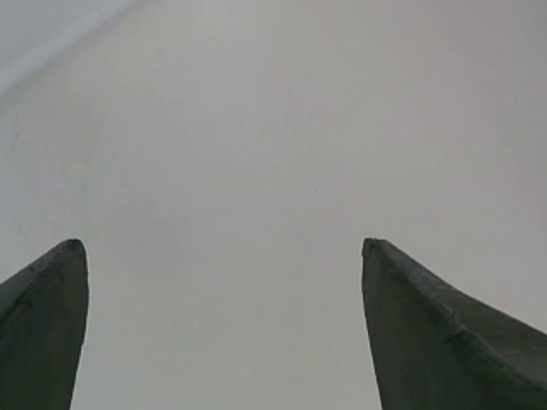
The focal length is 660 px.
Of the spot at 85,54 and the spot at 490,334, the one with the larger depth is the spot at 85,54.
Along the camera's viewing axis, the spot at 2,294 is 10.8 centimeters out.
From where the picture was taken, the spot at 127,172 is about 37.3 centimeters away.
Out of the spot at 392,75 and the spot at 75,319, the one further from the camera is the spot at 392,75.
The camera sees the spot at 83,16 at a depth of 36.3 centimeters.
